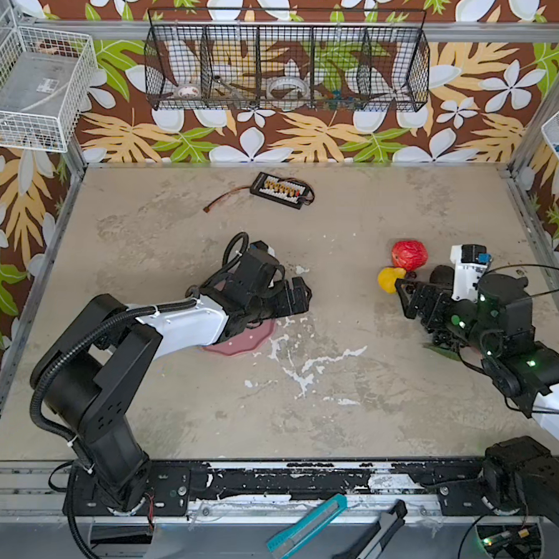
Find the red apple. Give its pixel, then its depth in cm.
(411, 255), 98.1 cm
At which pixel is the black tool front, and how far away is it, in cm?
(388, 524), 72.1 cm
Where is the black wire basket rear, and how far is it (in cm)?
(205, 59), 97.2 cm
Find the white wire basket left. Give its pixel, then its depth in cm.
(23, 88), 86.6 cm
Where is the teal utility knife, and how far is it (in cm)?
(295, 535), 71.2 cm
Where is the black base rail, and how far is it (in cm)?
(311, 486), 76.7 cm
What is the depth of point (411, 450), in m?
0.800
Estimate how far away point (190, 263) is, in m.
1.036
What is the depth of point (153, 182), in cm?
119.9
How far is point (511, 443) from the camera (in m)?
0.694
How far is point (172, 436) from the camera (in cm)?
81.5
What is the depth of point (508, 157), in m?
1.250
